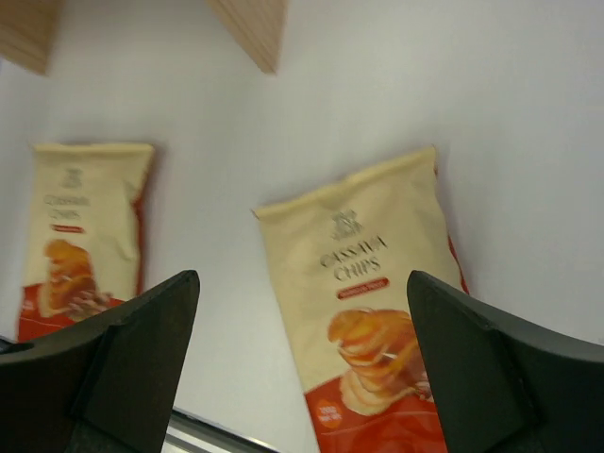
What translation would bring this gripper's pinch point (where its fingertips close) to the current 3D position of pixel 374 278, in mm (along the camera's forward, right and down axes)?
(181, 63, 24)

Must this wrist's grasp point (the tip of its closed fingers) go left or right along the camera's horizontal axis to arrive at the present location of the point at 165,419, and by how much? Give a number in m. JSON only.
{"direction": "left", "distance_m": 0.042}

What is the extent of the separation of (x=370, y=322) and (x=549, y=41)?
312 mm

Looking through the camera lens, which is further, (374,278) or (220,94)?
(220,94)

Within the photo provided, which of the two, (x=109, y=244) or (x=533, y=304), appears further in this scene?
(x=109, y=244)

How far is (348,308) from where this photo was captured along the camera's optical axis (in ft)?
1.106

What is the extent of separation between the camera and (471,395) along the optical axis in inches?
3.68

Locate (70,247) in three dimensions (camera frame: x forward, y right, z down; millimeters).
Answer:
(449, -288, 21)

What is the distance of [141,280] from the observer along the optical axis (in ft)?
1.499

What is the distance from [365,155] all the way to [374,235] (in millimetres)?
98

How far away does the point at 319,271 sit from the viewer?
1.168 ft

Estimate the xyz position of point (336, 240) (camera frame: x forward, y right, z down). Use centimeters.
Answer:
(35.4, 2.9, 0.9)

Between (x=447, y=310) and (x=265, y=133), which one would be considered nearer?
(x=447, y=310)

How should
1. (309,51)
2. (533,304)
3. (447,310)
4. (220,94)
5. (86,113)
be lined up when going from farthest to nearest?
(86,113) > (220,94) > (309,51) > (533,304) > (447,310)

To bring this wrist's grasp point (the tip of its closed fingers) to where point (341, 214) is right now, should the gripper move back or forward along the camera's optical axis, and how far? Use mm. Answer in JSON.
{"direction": "forward", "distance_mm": 208}

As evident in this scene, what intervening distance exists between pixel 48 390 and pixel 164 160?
44.6 cm

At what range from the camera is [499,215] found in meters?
0.342

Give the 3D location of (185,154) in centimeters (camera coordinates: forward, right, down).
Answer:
(46.2, -15.0, -9.5)

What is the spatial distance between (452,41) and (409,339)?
296mm

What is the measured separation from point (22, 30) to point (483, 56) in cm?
61.0

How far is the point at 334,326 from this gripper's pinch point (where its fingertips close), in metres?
0.206

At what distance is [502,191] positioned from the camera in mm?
343

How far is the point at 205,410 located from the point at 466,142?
40.2 centimetres

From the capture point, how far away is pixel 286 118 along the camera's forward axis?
422 millimetres

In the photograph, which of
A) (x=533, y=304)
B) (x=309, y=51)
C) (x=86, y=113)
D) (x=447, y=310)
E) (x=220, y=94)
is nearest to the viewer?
(x=447, y=310)

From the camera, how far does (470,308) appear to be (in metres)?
0.100

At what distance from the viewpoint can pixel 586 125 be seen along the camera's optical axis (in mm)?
327
